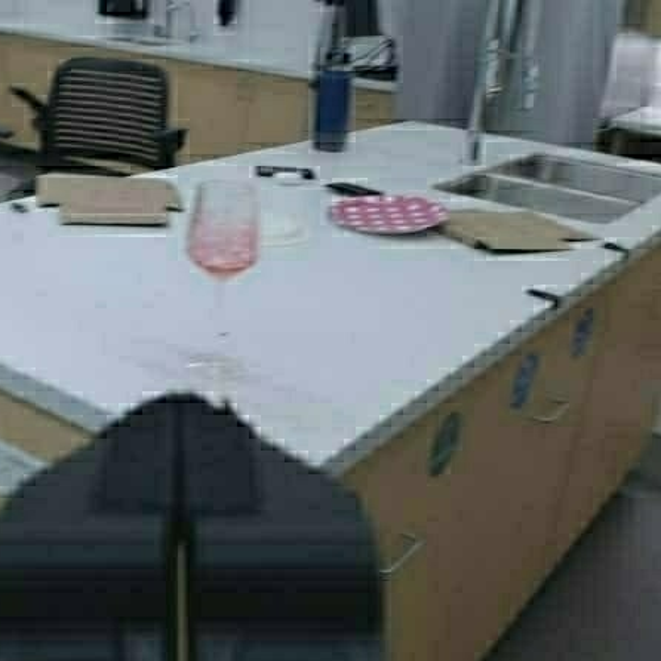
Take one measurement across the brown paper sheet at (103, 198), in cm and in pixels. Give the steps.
Actual size ≈ 24.2 cm
Edges: (37, 198), (175, 200)
Size in pixels = √((175 − 37)² + (200 − 198)²) = 138 px
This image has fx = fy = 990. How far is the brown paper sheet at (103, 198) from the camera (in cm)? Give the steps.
Depth = focal length × actual size ÷ size in pixels = 990 × 24.2 ÷ 138 = 173.6 cm
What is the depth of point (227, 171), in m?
2.04
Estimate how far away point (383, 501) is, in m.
1.15
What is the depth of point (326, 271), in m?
1.47
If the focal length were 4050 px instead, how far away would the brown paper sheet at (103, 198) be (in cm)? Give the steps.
Depth = focal length × actual size ÷ size in pixels = 4050 × 24.2 ÷ 138 = 710.2 cm
